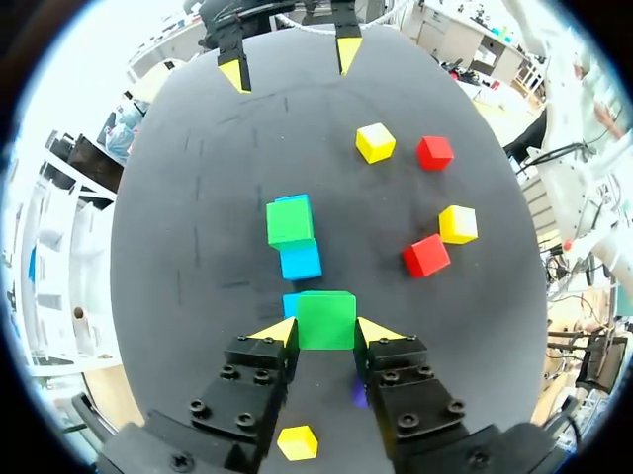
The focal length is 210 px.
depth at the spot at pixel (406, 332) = 17.9 centimetres.
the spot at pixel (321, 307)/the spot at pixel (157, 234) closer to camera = The spot at pixel (321, 307).
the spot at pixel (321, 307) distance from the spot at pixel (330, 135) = 20.7 centimetres.
